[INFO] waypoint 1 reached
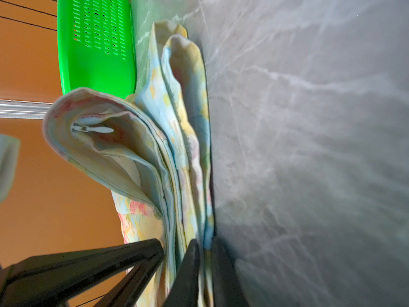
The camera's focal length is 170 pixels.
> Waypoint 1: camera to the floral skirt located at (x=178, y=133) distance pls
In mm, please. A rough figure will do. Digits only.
100
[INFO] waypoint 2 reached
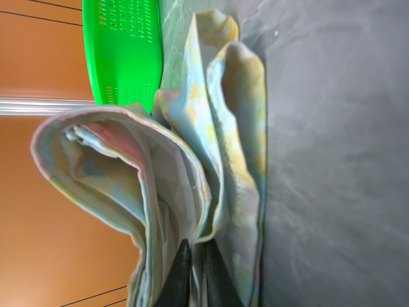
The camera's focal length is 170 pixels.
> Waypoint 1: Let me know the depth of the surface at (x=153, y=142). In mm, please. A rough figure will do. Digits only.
117
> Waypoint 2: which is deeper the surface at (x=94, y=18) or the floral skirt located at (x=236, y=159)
surface at (x=94, y=18)
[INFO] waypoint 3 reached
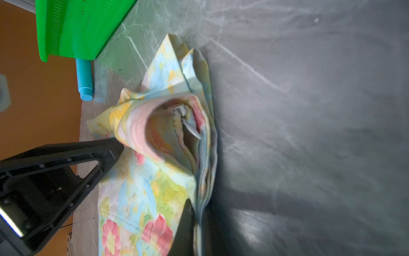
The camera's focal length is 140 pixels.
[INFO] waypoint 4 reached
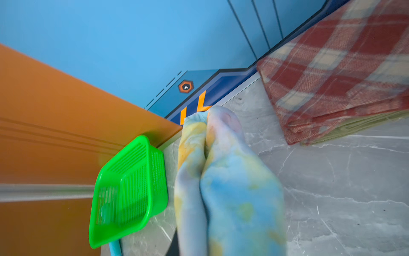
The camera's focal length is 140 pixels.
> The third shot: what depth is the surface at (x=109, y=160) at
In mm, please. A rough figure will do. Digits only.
139
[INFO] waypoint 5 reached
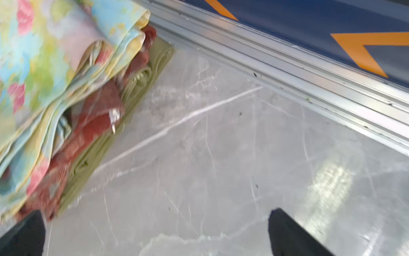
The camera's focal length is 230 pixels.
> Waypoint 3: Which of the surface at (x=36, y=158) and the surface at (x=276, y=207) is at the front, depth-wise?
surface at (x=276, y=207)
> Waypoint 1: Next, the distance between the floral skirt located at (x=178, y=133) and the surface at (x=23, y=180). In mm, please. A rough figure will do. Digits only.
741
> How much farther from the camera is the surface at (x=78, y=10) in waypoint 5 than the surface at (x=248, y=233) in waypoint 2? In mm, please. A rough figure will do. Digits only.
87
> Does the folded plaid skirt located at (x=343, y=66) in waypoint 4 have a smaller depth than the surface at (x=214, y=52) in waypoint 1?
nope
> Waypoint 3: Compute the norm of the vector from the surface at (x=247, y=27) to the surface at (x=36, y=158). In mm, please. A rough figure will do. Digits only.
178
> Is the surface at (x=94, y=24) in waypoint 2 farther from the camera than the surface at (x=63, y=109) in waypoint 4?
nope
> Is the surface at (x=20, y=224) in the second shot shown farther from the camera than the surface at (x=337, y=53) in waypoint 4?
yep
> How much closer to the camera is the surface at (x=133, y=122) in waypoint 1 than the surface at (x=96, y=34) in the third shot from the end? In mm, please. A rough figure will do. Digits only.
150
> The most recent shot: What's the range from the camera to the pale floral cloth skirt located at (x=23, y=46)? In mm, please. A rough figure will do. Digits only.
187
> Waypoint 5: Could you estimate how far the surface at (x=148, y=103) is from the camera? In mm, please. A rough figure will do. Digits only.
261
